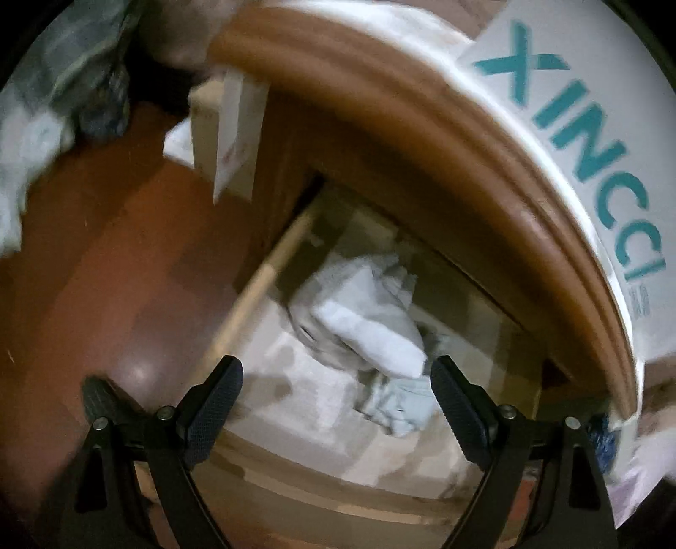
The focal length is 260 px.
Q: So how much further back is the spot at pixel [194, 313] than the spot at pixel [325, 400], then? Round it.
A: 21 cm
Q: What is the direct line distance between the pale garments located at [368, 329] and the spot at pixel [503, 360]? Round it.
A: 27 cm
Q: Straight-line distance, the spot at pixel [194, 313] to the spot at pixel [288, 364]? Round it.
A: 31 cm
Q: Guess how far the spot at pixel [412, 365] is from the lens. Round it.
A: 18 cm
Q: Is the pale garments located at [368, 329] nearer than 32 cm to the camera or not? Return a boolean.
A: True
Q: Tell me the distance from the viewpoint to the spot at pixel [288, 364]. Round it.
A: 22 cm
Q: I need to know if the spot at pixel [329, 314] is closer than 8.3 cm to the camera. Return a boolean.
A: False
